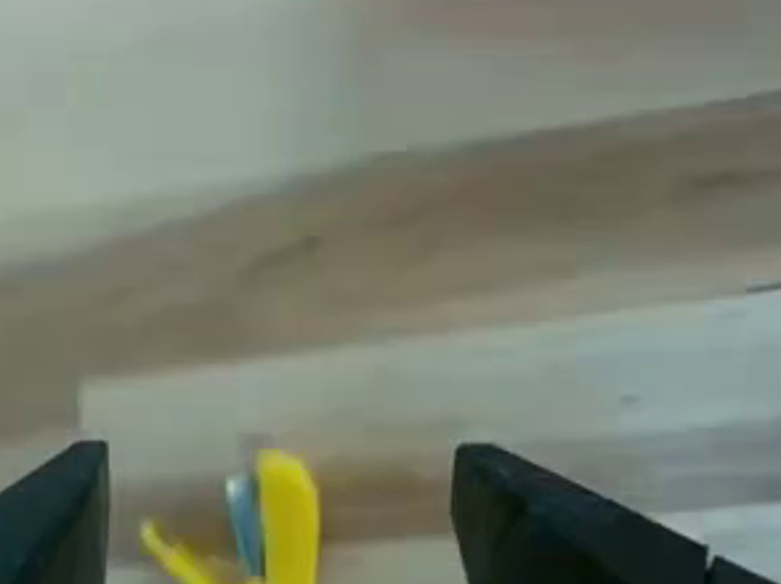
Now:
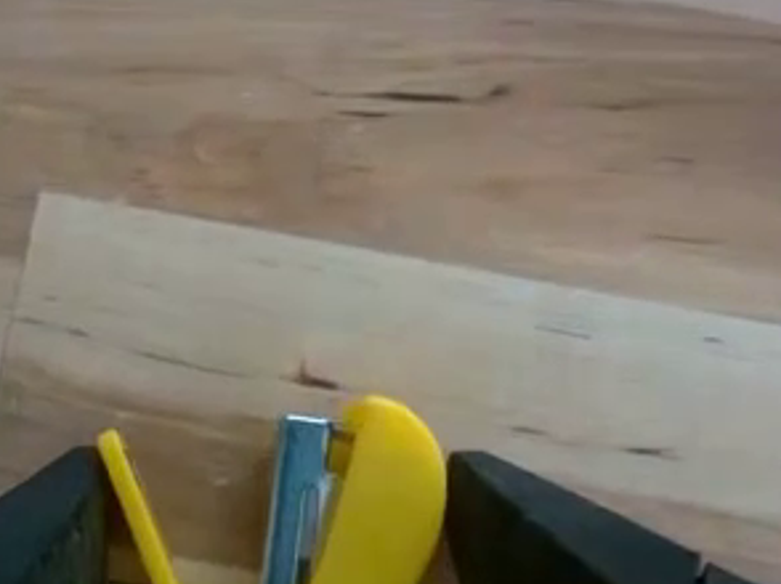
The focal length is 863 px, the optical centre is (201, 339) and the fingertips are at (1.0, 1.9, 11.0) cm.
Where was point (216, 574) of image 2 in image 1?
[228, 568]
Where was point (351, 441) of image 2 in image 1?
[258, 481]
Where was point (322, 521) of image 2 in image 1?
[260, 528]
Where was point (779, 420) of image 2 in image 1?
[530, 380]
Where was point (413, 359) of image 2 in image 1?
[305, 413]
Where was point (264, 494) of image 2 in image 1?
[229, 519]
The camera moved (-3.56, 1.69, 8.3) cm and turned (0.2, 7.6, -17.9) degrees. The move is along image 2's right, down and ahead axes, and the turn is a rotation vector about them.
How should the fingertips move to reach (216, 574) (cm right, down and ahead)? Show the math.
Same point in image 1: (228, 568)
Lens distortion: small
Corrected for the turn = (228, 568) rotated by (-0.2, -7.6, 17.9) degrees = (42, 553)
Parallax in x = 42 - 216 = -174 px
Pixels from centre = 42 - 201 = -159 px
Depth = (focal length · move right - pixels from centre · move ahead) / parallax = (863 · (-3.56) - (-159) · 8.3) / (-174) = (-3072.28 - (-1319.7)) / (-174) = -1752.58 / (-174) = 10.1 cm
Right of the camera = (x - centre x) · depth / focal length = (216 - 201) · 10.1 / 863 = 0.2 cm
Down from the camera = (y - centre y) · depth / focal length = (574 - 339) · 10.1 / 863 = 2.8 cm
Offset = (right, down, depth) - fingertips = (0.2, 2.8, 10.1) - (1.0, 1.9, 11.0) = (-0.8, 0.9, -0.9) cm
Between the fingers? yes
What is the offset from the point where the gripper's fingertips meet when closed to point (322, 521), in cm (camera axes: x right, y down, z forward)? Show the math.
Same point in image 1: (260, 528)
Lens distortion: small
Corrected for the turn = (260, 528) rotated by (-0.2, -7.6, 17.9) degrees = (85, 523)
Parallax in x = 85 - 322 = -237 px
Pixels from centre = 85 - 201 = -116 px
Depth = (focal length · move right - pixels from centre · move ahead) / parallax = (863 · (-3.56) - (-116) · 8.3) / (-237) = (-3072.28 - (-962.8)) / (-237) = -2109.48 / (-237) = 8.9 cm
Right of the camera = (x - centre x) · depth / focal length = (322 - 201) · 8.9 / 863 = 1.2 cm
Down from the camera = (y - centre y) · depth / focal length = (521 - 339) · 8.9 / 863 = 1.9 cm
Offset = (right, down, depth) - fingertips = (1.2, 1.9, 8.9) - (1.0, 1.9, 11.0) = (0.2, 0.0, -2.1) cm
Between the fingers? yes
